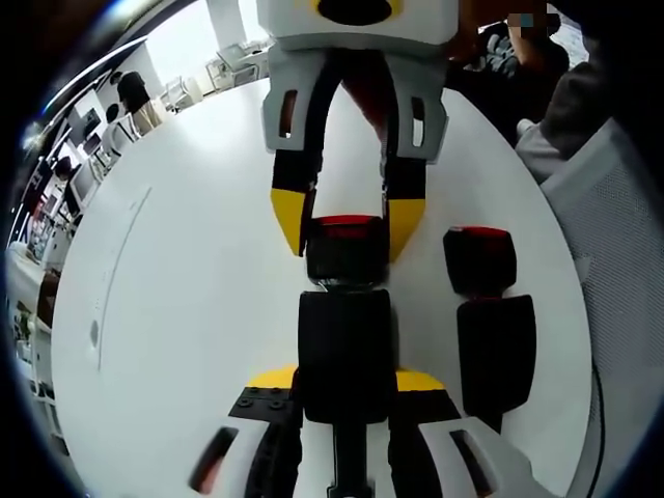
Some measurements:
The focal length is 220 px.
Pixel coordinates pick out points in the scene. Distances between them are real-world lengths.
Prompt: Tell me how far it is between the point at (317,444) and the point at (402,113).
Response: 8 inches

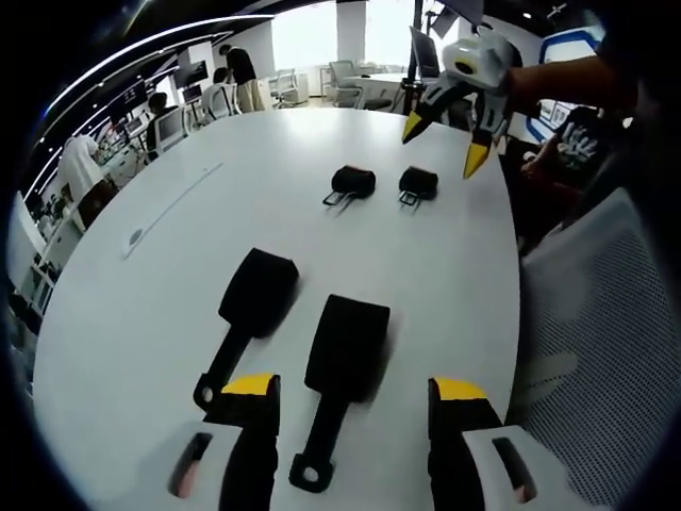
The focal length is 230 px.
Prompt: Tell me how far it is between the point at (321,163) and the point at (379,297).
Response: 10 inches

